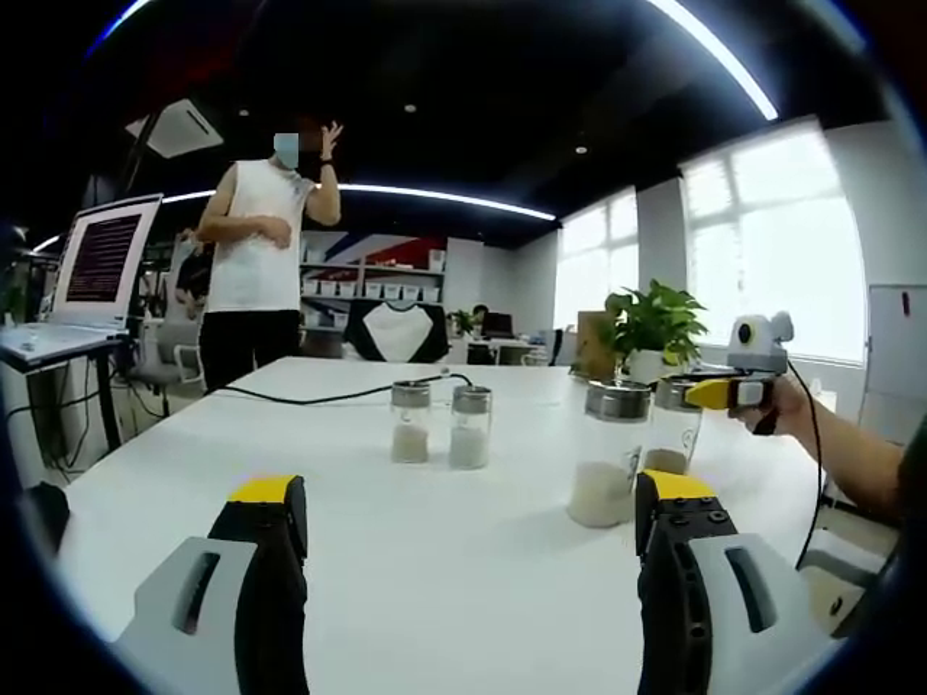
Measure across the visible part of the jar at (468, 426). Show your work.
Real size ≈ 4.2 cm
Endpoints: (452, 426), (490, 428)
Apparent size = √((490 − 452)² + (428 − 426)²) = 38 px
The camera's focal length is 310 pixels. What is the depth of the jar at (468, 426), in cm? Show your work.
Distance = focal length × real size / apparent size = 310 × 4.2 / 38 = 34.3 cm
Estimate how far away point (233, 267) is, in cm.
80.4
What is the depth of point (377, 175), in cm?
339.7
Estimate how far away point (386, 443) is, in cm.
37.4
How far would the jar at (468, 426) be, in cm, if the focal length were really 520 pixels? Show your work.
Distance = focal length × real size / apparent size = 520 × 4.2 / 38 = 57.5 cm
